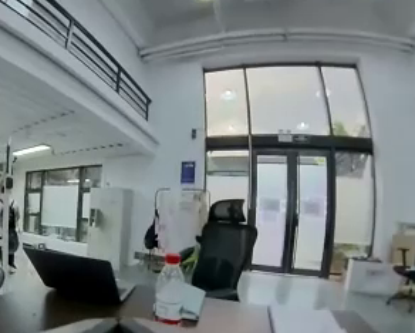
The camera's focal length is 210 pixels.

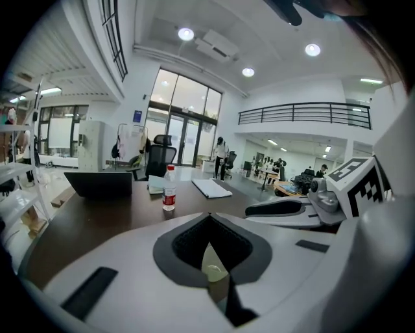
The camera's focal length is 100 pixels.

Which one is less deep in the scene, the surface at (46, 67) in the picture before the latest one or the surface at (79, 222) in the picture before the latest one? the surface at (46, 67) in the picture before the latest one
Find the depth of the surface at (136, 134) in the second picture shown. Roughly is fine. 9 ft
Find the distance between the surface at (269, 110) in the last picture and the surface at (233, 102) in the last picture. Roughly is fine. 7 ft
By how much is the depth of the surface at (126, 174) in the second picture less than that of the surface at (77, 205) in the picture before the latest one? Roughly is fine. 14 ft
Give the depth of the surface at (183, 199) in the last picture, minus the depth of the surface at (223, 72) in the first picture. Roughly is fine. -15 ft
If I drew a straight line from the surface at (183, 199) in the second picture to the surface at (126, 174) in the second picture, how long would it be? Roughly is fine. 1 ft
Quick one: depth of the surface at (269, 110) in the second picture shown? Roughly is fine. 13 ft
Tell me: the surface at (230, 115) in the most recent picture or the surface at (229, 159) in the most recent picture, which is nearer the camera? the surface at (229, 159) in the most recent picture
